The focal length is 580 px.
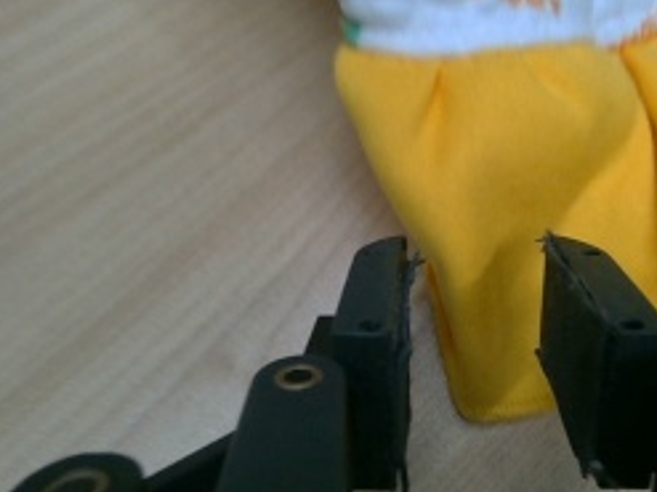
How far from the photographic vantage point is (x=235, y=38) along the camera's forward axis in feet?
0.502

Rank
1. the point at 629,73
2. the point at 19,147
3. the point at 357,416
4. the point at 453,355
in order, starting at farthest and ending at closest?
the point at 19,147 → the point at 629,73 → the point at 453,355 → the point at 357,416

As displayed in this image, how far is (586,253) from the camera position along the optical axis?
3.36 inches

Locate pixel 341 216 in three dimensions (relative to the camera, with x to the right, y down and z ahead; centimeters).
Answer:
(0.3, -0.7, 13.0)

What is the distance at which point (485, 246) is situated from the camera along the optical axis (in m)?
0.095

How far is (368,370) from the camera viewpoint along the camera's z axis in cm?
7.4

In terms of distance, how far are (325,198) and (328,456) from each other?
0.266 feet

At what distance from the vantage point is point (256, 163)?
5.42 inches

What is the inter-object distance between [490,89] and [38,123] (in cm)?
10.7

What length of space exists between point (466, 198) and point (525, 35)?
42 millimetres

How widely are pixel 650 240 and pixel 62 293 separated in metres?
0.119

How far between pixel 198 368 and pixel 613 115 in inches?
3.67

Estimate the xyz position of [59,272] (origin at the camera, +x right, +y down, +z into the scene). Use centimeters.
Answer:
(-5.6, 0.6, 13.0)

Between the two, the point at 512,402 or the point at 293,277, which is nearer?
the point at 512,402

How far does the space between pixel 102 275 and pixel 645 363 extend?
0.107 meters

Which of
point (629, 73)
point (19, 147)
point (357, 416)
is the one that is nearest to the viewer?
point (357, 416)

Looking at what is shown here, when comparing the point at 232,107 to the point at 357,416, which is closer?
the point at 357,416

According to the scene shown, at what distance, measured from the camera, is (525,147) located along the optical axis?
0.306 feet

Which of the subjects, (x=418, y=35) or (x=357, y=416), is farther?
(x=418, y=35)

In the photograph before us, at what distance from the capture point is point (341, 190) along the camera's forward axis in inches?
5.24

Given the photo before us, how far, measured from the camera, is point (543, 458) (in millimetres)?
105

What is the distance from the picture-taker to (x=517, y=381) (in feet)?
0.308

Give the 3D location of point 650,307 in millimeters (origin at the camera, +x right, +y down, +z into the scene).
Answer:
(42, 8, 71)
